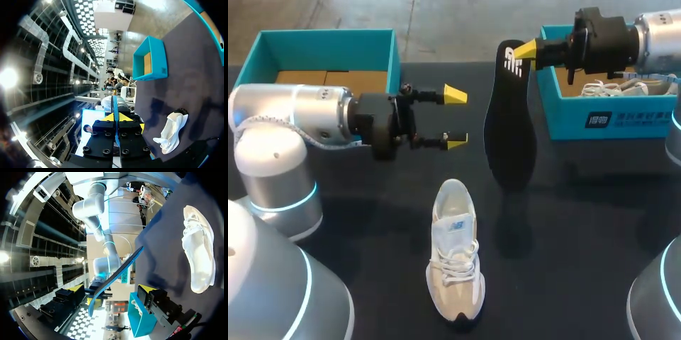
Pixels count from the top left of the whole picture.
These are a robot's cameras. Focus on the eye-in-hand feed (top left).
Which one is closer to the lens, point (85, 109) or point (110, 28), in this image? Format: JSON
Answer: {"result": "point (85, 109)"}
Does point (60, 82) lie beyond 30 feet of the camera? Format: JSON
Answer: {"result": false}
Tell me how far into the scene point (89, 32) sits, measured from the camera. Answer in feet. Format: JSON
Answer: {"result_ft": 18.7}
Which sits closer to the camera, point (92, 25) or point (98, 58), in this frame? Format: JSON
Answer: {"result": "point (92, 25)"}
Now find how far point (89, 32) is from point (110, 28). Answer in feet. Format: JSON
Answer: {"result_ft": 8.8}
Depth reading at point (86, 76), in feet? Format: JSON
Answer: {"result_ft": 25.0}
